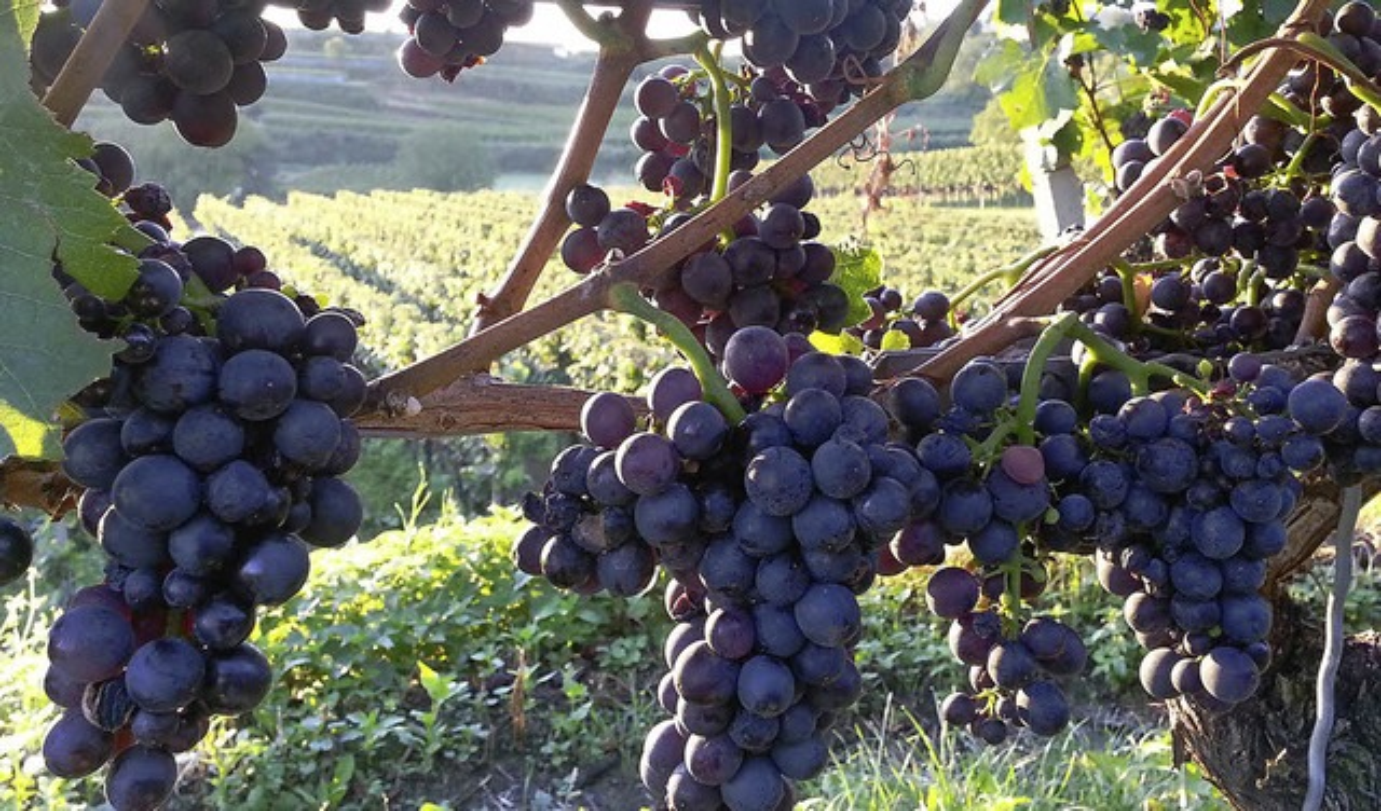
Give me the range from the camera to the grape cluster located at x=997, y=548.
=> 74.0 centimeters
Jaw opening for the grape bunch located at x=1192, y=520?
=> 9.2 centimeters
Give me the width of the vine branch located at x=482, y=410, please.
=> 2.3 centimeters
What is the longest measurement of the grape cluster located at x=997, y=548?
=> 14.0 centimeters
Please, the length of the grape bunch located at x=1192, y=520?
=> 14.2 centimeters
